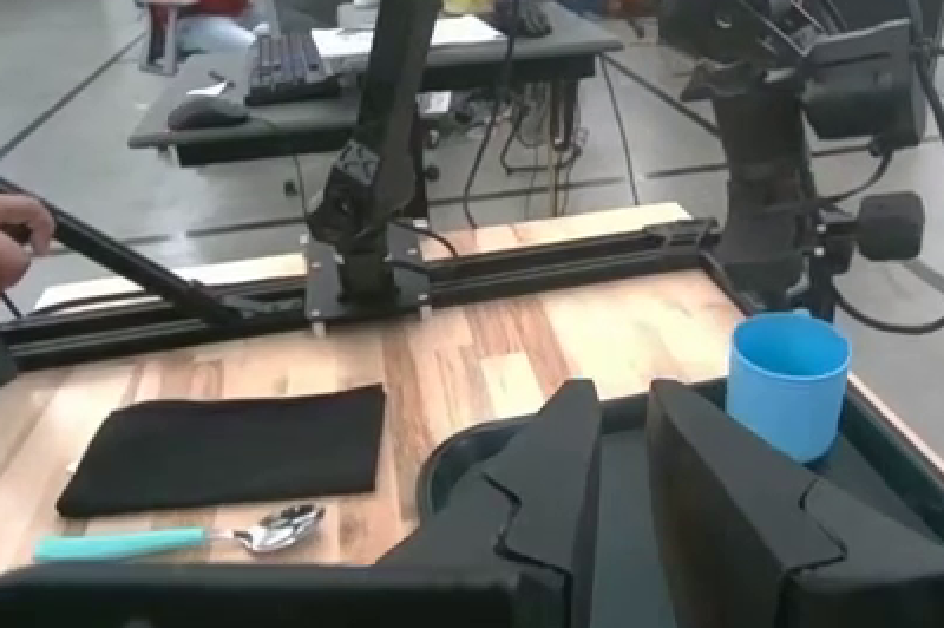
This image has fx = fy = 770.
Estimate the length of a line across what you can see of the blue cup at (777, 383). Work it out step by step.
Actual span ≈ 7.9 cm
Edges: (729, 376), (843, 393)
Apparent span = √((843 - 729)² + (393 - 376)²) = 115 px
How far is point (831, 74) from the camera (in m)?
0.48
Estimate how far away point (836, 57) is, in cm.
47.8
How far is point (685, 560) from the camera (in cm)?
8.5
